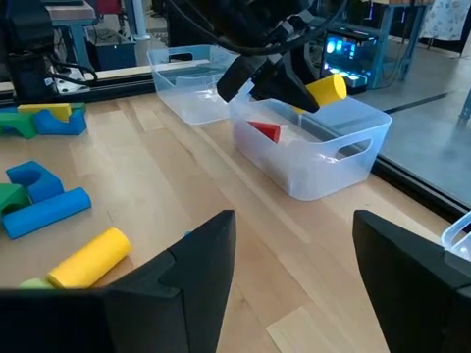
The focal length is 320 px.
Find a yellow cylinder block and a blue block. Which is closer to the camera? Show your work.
Yellow cylinder block: at (87, 265), depth ≈ 25.9 cm
Blue block: at (50, 211), depth ≈ 32.3 cm
Depths: 25.9 < 32.3
Closer: yellow cylinder block
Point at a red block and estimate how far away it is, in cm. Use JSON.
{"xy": [273, 128], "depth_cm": 46.8}
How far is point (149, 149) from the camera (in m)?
0.461
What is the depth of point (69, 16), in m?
1.601
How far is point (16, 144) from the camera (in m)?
0.456
